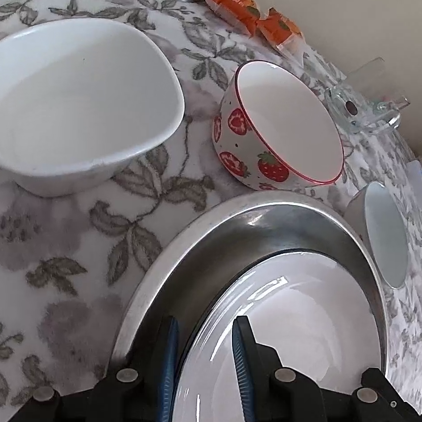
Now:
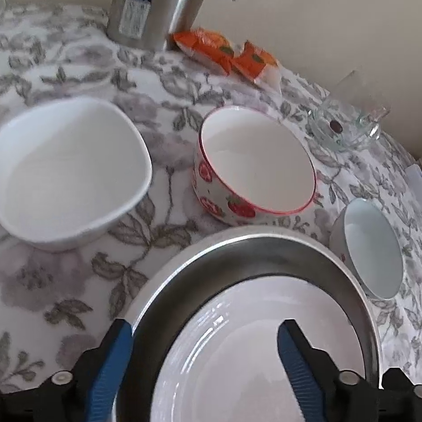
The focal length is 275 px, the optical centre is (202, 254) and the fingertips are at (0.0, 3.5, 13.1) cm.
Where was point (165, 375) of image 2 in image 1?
[189, 363]
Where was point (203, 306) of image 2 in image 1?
[235, 281]
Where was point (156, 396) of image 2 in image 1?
[179, 388]
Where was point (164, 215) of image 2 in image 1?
[178, 167]
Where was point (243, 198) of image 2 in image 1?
[279, 158]
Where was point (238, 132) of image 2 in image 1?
[270, 89]
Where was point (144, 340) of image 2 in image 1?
[160, 314]
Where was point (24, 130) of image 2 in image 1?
[27, 46]
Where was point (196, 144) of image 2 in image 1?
[228, 92]
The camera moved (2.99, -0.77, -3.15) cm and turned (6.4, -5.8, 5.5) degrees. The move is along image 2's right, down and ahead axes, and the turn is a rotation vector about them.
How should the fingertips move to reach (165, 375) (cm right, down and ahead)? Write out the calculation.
In image 1: (189, 363)
Lens distortion: large, but it mostly cancels out here
With the camera's turn undone = (189, 363) rotated by (-6.4, 5.8, -5.5) degrees = (230, 400)
Disparity in x = 230 - 165 = 65 px
Pixels from centre = 230 - 202 = 28 px
Depth = (focal length * move right - pixels from centre * move ahead) / disparity = (275 * 2.99 - 28 * (-3.15)) / 65 = (822.25 - (-88.2)) / 65 = 910.45 / 65 = 14.0 cm
Right of the camera: about -2.1 cm
Down from the camera: about 6.7 cm
Offset = (right, down, depth) - fingertips = (-2.1, 6.7, 14.0) - (0.0, 3.5, 13.1) = (-2.1, 3.2, 0.9) cm
Between the fingers? no
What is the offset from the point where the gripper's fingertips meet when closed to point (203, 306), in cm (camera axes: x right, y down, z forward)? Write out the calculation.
In image 1: (235, 281)
Lens distortion: small
With the camera's turn undone = (235, 281) rotated by (-6.4, 5.8, -5.5) degrees = (269, 308)
Disparity in x = 269 - 203 = 66 px
Pixels from centre = 269 - 202 = 67 px
Depth = (focal length * move right - pixels from centre * move ahead) / disparity = (275 * 2.99 - 67 * (-3.15)) / 66 = (822.25 - (-211.05)) / 66 = 1033.3 / 66 = 15.7 cm
Right of the camera = (x - centre x) * depth / focal length = (203 - 202) * 15.7 / 275 = 0.1 cm
Down from the camera = (y - centre y) * depth / focal length = (306 - 254) * 15.7 / 275 = 3.0 cm
Offset = (right, down, depth) - fingertips = (0.1, 3.0, 15.7) - (0.0, 3.5, 13.1) = (0.1, -0.5, 2.6) cm
Between the fingers? no
